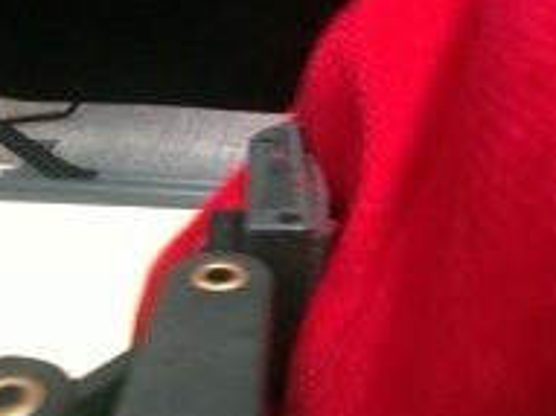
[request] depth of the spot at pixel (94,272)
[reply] 47.7 cm
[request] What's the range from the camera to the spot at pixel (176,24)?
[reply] 123.0 cm
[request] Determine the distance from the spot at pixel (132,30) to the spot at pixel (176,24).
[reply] 10.6 cm
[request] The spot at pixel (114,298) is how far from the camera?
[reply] 45.6 cm
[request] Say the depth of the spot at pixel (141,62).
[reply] 131.9 cm
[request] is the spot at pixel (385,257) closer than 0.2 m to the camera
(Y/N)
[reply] Y
